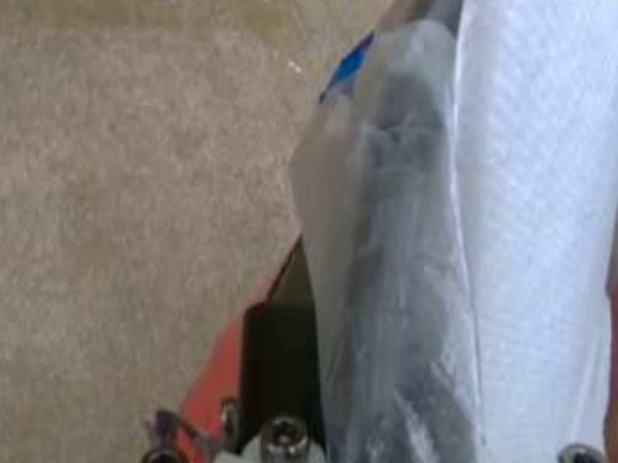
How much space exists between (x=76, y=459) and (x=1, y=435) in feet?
0.167

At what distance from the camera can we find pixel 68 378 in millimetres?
423

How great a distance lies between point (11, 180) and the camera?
48.6 cm

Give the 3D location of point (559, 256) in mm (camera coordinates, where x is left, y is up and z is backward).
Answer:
(-50, -4, -123)

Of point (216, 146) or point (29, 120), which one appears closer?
point (29, 120)

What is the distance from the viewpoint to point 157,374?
1.462 ft

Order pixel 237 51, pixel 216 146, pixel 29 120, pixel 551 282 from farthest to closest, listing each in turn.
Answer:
pixel 237 51
pixel 216 146
pixel 29 120
pixel 551 282

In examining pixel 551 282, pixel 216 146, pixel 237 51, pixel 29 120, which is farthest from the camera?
pixel 237 51

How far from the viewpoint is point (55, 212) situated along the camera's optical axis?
1.592 ft

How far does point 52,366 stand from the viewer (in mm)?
423

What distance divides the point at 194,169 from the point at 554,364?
0.457 m

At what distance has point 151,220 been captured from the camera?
20.11 inches

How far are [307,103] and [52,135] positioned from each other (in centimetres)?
25.7

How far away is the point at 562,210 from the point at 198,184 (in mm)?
450

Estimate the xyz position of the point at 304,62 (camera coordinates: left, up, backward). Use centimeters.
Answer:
(0.6, 13.8, -67.3)

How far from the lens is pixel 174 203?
0.527 metres

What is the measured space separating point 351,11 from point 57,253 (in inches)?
16.85

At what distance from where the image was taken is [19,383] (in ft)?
1.345

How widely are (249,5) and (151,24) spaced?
0.117m

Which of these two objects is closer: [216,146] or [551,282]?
[551,282]

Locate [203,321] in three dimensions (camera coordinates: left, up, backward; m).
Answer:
(0.085, -0.055, -0.480)

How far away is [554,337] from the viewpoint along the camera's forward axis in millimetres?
126
